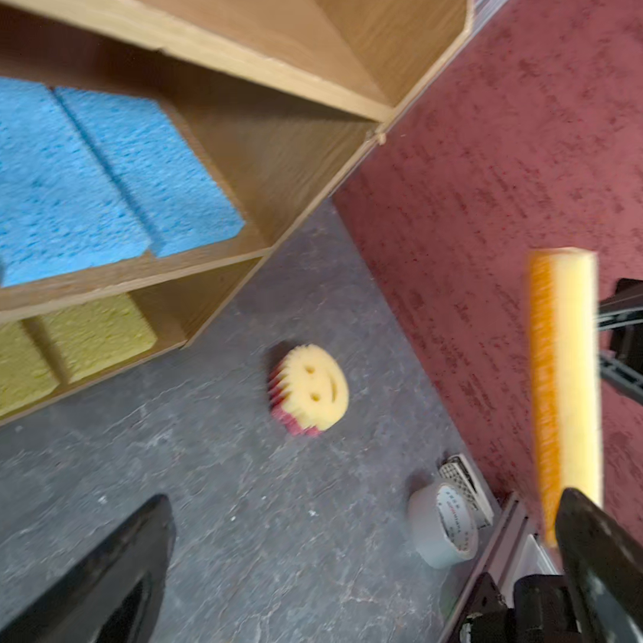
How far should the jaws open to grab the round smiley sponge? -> 9.6 cm
